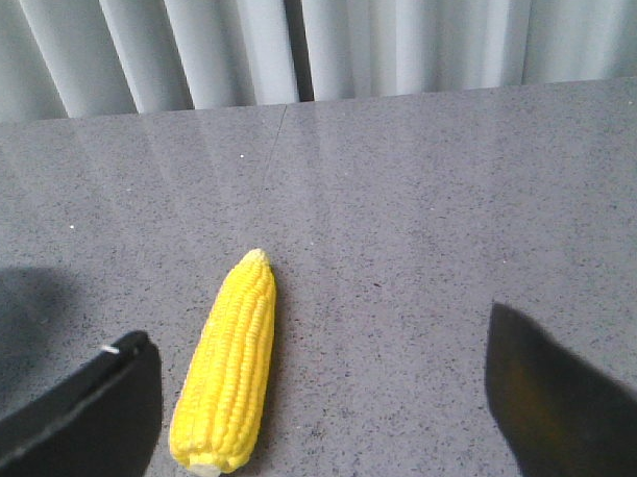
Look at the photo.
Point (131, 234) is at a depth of 509 mm.
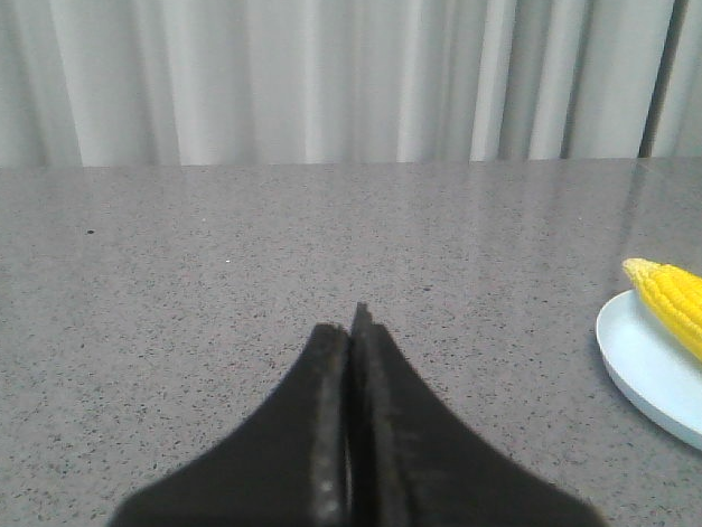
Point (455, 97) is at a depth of 759 mm.
